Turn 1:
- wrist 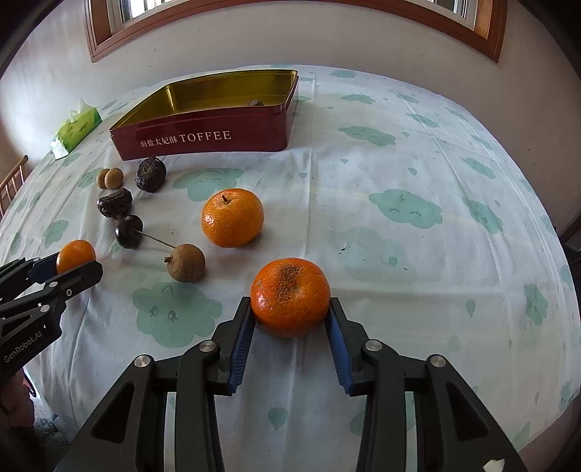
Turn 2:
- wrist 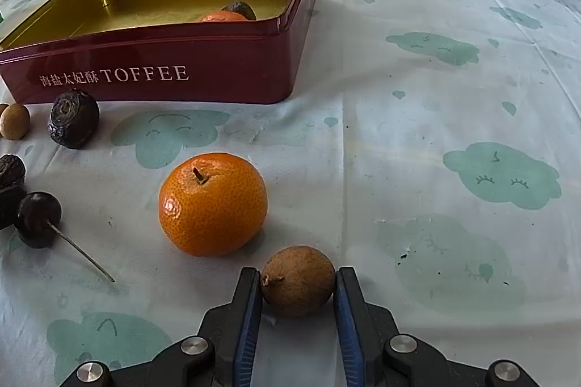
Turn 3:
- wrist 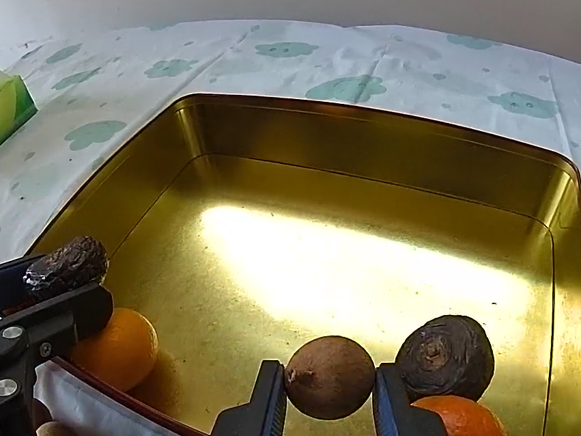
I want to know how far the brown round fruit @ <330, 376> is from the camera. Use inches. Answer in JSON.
{"value_in": 4.2}
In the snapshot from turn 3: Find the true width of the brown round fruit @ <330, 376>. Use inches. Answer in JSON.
{"value_in": 1.0}
